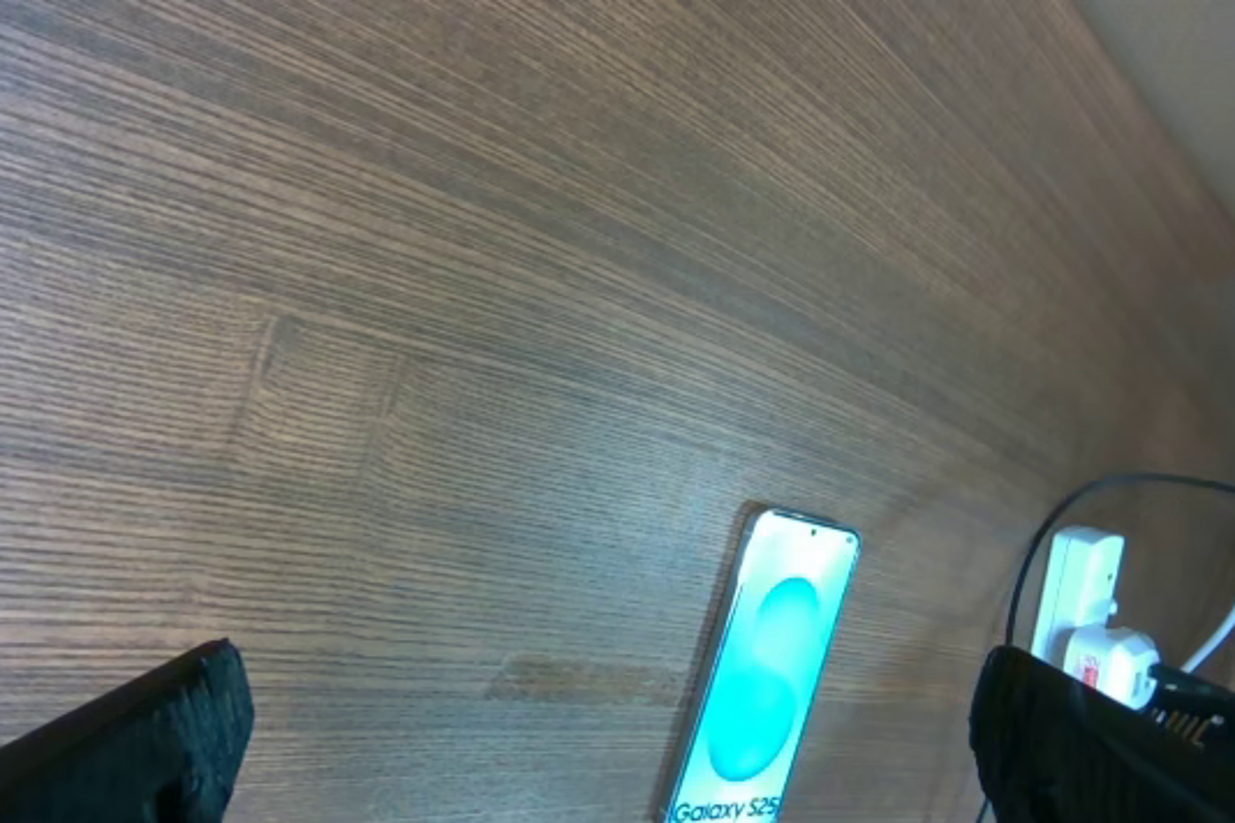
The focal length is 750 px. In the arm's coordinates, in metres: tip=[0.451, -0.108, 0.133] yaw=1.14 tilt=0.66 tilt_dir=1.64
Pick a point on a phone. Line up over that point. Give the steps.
Phone: pixel (799, 551)
Spot straight below the gripper: (329, 466)
Offset right in the image ≈ 0.188 m
Offset up in the image ≈ -0.058 m
Image right, in the arm's axes = (cos(yaw), sin(yaw)) = (cos(1.14), sin(1.14)) = (0.418, 0.909)
Image up, in the arm's axes = (-sin(yaw), cos(yaw)) = (-0.909, 0.418)
Move = offset right · image right + offset up · image up = 0.188 · (0.418, 0.909) + (-0.058) · (-0.909, 0.418) = (0.131, 0.147) m
New position = tip + move = (0.451, -0.108) + (0.131, 0.147) = (0.582, 0.039) m
Distance to move = √(0.131² + 0.147²) = 0.197 m
Already lined up (within 0.02 m)? 0.197 ≥ 0.02, so no
